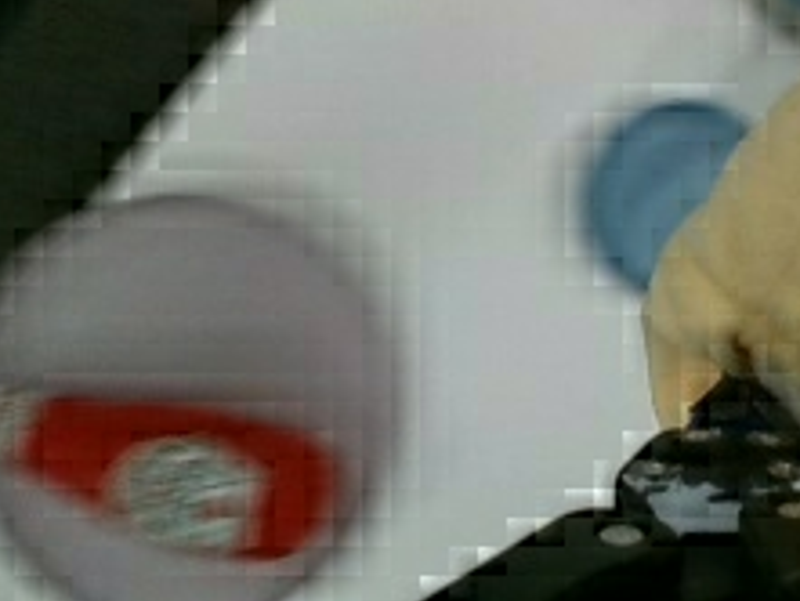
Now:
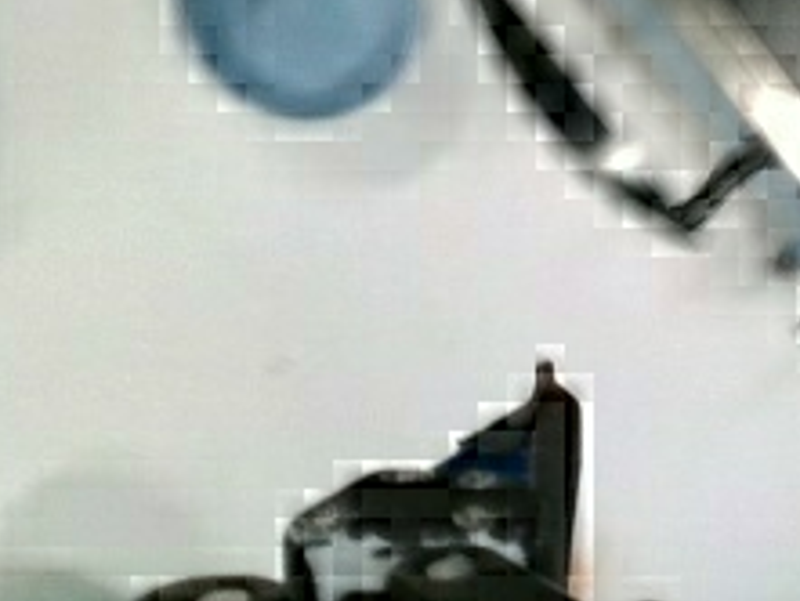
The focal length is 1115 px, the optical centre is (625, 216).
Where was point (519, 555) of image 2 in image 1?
on the gripper
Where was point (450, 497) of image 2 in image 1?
on the gripper
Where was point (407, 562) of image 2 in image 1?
on the gripper
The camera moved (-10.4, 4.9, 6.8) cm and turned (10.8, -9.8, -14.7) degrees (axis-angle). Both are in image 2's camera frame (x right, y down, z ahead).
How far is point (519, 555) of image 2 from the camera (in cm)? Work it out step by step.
In image 1: it moves with the camera, so can't triangulate
Estimated depth ~ 11.1 cm
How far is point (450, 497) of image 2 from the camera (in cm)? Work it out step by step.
In image 1: it moves with the camera, so can't triangulate
Estimated depth ~ 12.0 cm
